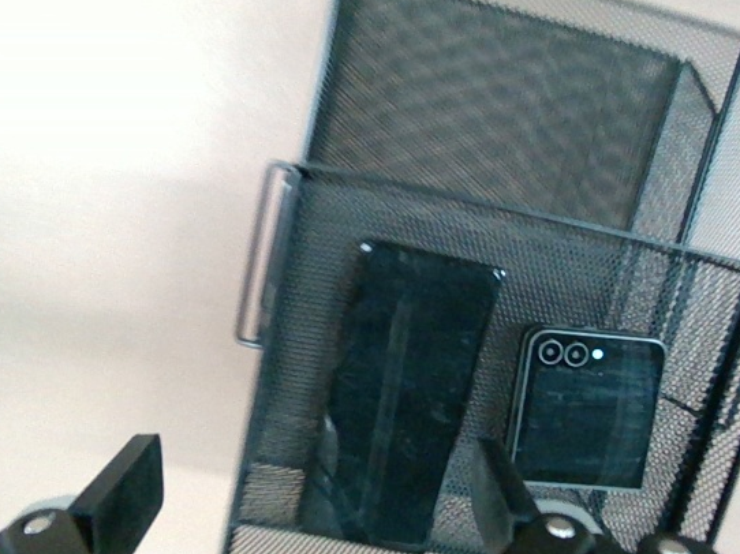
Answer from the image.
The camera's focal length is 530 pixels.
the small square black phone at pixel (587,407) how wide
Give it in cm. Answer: 7.1
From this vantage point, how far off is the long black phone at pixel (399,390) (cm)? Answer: 25.9
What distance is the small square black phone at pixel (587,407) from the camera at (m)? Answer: 0.257
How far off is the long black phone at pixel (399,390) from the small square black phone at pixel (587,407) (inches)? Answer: 3.6
